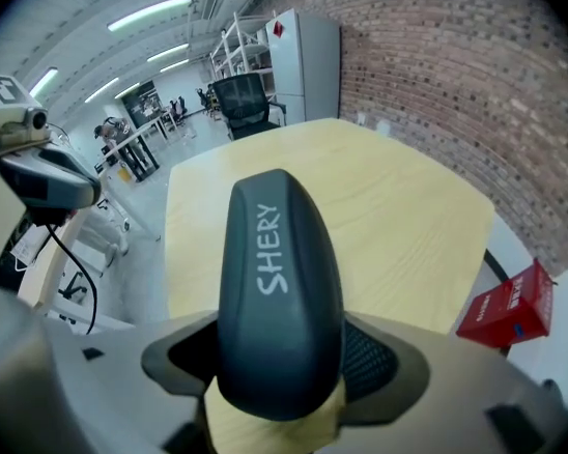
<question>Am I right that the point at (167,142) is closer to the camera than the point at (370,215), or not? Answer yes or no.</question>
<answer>no</answer>
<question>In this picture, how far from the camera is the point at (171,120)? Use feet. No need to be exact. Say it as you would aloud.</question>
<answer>thirteen feet</answer>
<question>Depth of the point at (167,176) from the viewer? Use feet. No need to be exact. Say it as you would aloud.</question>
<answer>seven feet</answer>
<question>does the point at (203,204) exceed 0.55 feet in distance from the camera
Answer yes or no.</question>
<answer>yes</answer>
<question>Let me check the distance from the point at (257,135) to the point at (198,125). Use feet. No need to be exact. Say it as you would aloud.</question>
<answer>seventeen feet</answer>
